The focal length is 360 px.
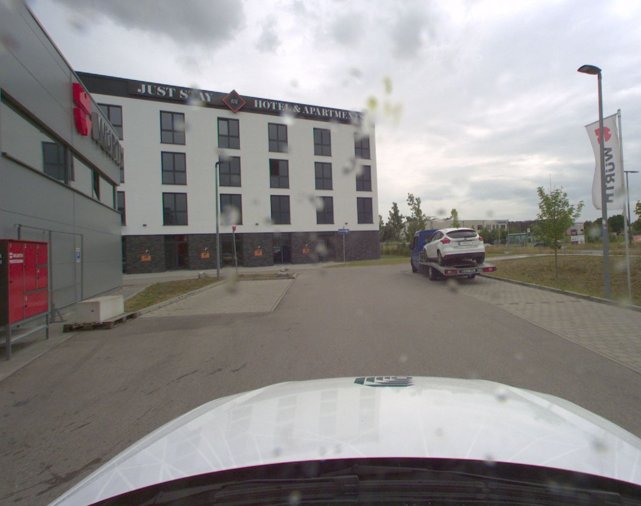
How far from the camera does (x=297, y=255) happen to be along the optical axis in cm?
3276

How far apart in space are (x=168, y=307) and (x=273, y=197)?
22807 mm

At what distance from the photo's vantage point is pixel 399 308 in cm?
838

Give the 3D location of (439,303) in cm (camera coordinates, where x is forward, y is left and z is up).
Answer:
(876, -307, -129)

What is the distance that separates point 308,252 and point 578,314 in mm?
27121

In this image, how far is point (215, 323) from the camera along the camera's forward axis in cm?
787

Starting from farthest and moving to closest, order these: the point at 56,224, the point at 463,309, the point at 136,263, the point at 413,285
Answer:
the point at 136,263 → the point at 413,285 → the point at 56,224 → the point at 463,309

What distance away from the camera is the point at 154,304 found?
10.7 meters

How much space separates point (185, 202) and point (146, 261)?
5230mm

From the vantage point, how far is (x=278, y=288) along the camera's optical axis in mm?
14264

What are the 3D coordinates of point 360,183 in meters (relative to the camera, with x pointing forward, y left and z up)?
(35.14, -4.15, 6.91)

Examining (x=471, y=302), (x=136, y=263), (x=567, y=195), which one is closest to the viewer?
(x=471, y=302)

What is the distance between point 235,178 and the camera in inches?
1245

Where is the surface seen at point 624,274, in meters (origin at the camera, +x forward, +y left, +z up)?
(14.34, -14.01, -1.01)

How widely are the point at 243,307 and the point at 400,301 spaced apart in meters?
4.20

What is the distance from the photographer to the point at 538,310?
23.8ft

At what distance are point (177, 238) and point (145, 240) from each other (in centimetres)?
207

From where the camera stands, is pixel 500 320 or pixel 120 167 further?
pixel 120 167

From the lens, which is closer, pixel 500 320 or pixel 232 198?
pixel 500 320

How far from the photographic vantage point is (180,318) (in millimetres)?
8724

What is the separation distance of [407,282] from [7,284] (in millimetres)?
11814

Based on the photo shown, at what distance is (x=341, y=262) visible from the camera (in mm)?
32144

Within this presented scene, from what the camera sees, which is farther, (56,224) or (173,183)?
(173,183)
